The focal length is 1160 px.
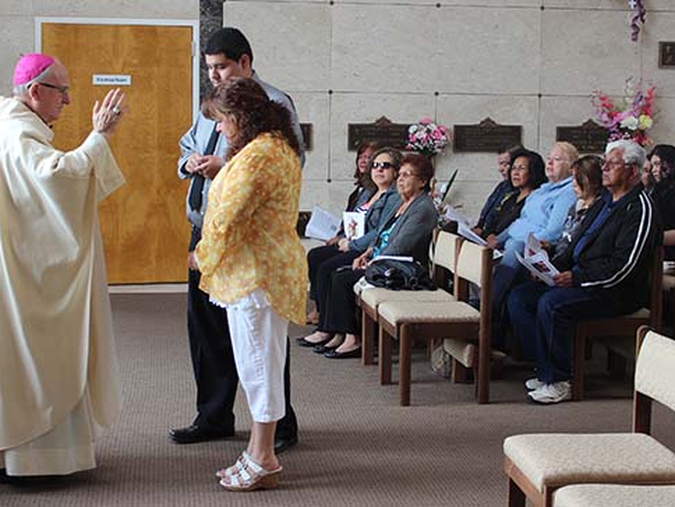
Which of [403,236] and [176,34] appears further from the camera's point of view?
[176,34]

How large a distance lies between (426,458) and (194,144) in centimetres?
162

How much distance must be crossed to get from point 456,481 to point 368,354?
225cm

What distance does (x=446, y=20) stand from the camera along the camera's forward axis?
979cm

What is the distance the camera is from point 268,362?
413 cm

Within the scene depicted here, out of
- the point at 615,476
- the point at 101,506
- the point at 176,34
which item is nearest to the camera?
the point at 615,476

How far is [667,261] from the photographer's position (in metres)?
7.20

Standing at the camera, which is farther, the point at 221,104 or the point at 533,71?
the point at 533,71

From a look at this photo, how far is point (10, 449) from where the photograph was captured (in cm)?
415

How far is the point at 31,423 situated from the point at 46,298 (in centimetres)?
45

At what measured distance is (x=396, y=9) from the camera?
383 inches

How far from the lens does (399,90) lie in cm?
979

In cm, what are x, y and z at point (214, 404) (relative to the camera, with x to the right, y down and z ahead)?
(-52, 63, 488)

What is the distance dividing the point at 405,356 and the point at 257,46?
4603mm

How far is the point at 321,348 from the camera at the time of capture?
7109 millimetres

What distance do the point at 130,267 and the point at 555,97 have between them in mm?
3870

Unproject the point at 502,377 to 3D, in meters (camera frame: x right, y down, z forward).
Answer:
(0.91, 0.69, 6.44)

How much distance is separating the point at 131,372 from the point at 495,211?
9.38ft

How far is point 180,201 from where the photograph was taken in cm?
959

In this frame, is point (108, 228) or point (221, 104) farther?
point (108, 228)

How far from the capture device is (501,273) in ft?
21.8

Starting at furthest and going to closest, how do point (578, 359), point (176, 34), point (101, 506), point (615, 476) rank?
point (176, 34) > point (578, 359) > point (101, 506) > point (615, 476)

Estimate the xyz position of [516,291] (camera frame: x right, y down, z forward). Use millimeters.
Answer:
(951, 200, 6190)
